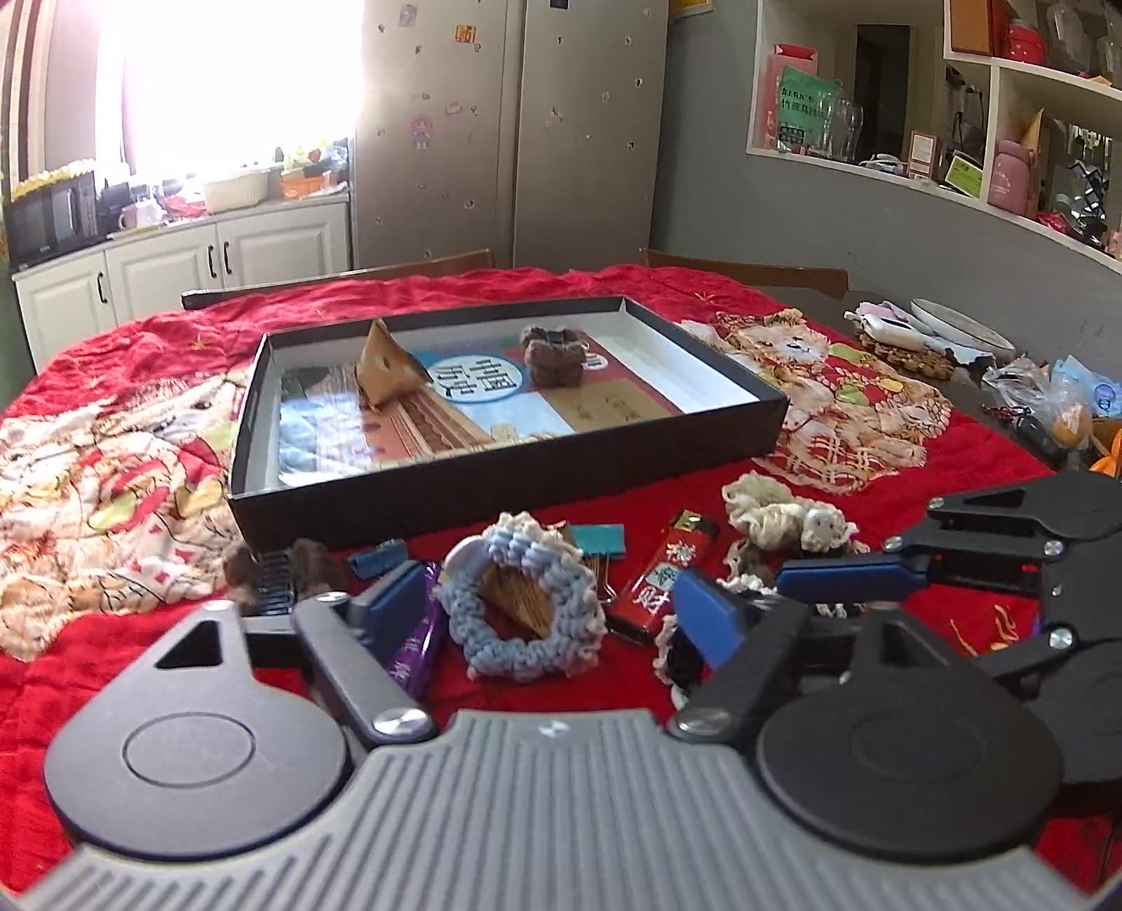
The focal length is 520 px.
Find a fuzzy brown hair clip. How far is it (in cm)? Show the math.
Pixel: (555, 352)
Edge pixels: (524, 357), (585, 357)
Size in pixels = 585 - 524 = 61 px
True size ~ 4.4 cm
Distance from the camera = focal length * true size / size in pixels = 520 * 4.4 / 61 = 37.5 cm
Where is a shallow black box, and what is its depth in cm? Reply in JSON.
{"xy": [407, 501], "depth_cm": 23.1}
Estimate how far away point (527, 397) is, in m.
0.361
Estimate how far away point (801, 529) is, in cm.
22.4
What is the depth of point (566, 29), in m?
1.131
